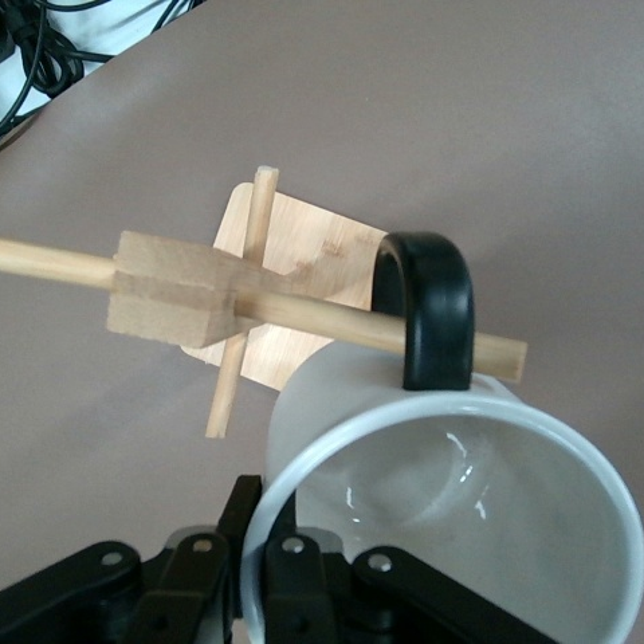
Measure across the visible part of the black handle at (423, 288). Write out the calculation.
Physical size ≈ 4.0 cm
Edges: (423, 232), (423, 391)
Size in pixels = 391 - 232 = 159 px
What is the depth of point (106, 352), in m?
0.482
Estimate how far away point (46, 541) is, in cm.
49.8
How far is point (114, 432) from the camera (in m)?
0.485
